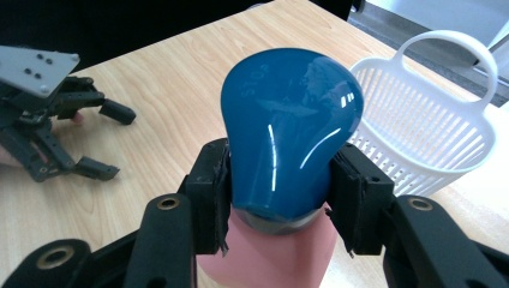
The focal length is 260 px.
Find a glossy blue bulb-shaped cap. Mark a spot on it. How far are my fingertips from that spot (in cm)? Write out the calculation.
Where the fingertips would meet: pixel (274, 158), depth ≈ 11.2 cm
Glossy blue bulb-shaped cap: pixel (292, 97), depth ≈ 7.5 cm
Ahead = object depth - fingertip depth = 7.5 - 11.2 = -3.7 cm
Right of the fingertips ≈ 0.2 cm
Down from the fingertips ≈ -2.0 cm
Distance = √(ahead² + right² + down²) = √((-3.7)² + 0.2² + (-2.0)²) = 4.2 cm
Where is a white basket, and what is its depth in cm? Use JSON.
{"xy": [425, 135], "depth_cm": 27.4}
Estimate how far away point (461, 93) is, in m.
0.370
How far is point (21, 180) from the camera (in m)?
0.302
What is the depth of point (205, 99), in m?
0.374
